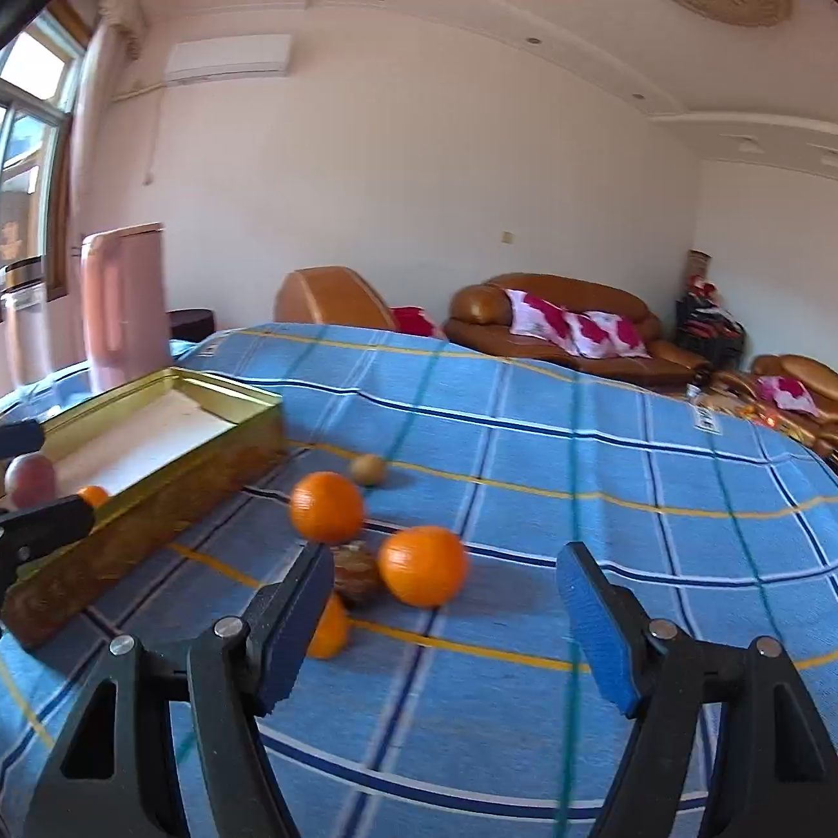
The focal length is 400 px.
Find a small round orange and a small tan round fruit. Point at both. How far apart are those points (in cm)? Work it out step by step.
Small round orange: at (422, 563), depth ~ 19.1 cm
Small tan round fruit: at (368, 469), depth ~ 29.5 cm
Offset in the image plane ~ 6.1 cm
Depth offset = 29.5 - 19.1 = 10.4 cm
Straight-line distance = sqrt(offset in the image plane**2 + depth offset**2) = sqrt(6.1**2 + 10.4**2) = 12.1 cm
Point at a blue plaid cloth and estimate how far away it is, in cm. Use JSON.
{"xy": [432, 728], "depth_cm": 13.8}
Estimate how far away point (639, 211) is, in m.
2.968
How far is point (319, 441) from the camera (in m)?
0.346
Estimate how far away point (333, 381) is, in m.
0.408
